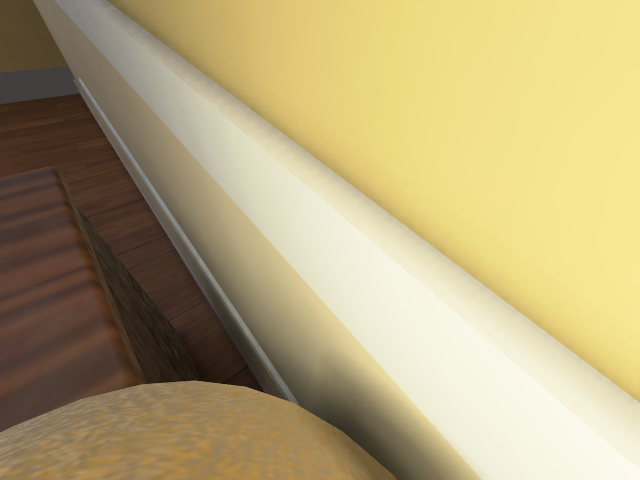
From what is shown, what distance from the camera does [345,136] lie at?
12.2cm

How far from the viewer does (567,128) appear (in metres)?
0.064

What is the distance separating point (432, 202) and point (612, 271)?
2.06 inches

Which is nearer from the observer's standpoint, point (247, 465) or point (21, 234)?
point (247, 465)

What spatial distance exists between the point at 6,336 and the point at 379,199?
482 millimetres

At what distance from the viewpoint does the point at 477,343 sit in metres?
0.089

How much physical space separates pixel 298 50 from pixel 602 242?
13.2cm

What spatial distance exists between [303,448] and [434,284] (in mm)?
118

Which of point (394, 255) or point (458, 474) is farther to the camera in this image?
point (458, 474)

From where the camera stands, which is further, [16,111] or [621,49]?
[16,111]

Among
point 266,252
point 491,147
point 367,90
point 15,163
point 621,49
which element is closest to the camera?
point 621,49

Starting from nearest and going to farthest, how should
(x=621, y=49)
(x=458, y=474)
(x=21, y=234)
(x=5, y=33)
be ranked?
(x=621, y=49)
(x=458, y=474)
(x=21, y=234)
(x=5, y=33)

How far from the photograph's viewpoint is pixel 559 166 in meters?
0.068

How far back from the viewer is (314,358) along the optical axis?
0.842 ft

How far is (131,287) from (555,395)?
84.0 centimetres

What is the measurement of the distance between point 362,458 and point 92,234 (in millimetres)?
706

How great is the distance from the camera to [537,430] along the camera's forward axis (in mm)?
86

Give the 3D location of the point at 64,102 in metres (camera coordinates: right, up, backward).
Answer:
(-2.333, 1.256, -2.378)

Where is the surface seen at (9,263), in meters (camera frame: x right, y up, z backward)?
(-0.460, -0.035, -0.386)

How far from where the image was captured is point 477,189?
0.086m

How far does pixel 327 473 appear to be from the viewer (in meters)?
0.130

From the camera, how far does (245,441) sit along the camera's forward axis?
12.9 cm

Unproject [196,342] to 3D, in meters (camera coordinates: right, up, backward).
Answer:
(-0.543, -0.451, -1.145)
